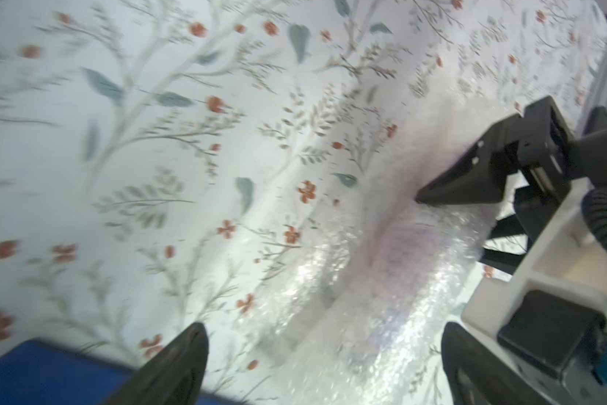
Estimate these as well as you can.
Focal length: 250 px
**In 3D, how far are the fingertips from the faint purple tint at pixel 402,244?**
About 14.3 cm.

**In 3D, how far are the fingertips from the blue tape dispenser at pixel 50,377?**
About 17.1 cm.

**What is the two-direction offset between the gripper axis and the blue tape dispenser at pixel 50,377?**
Left 15.8 cm and down 6.2 cm.

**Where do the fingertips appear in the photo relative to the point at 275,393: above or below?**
Above.

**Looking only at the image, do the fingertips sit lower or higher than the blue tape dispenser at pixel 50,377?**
Higher.

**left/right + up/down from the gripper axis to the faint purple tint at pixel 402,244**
Right 6.7 cm and down 5.0 cm.

